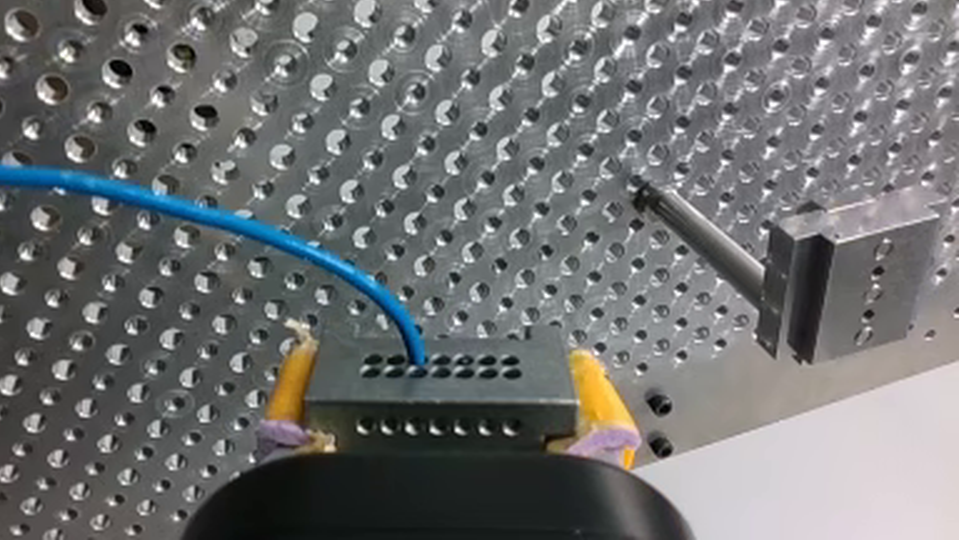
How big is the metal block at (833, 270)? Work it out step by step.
Real span ~ 4.0 cm
Edge pixels: (769, 262), (922, 283)
Apparent span = sqrt((922 - 769)**2 + (283 - 262)**2) = 154 px
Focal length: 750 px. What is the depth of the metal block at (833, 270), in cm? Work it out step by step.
Distance = focal length * real span / apparent span = 750 * 4.0 / 154 = 19.5 cm
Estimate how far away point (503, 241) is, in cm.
30.0
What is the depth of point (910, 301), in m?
0.204
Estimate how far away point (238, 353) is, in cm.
29.7
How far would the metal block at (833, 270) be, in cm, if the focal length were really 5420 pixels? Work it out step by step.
Distance = focal length * real span / apparent span = 5420 * 4.0 / 154 = 140.8 cm
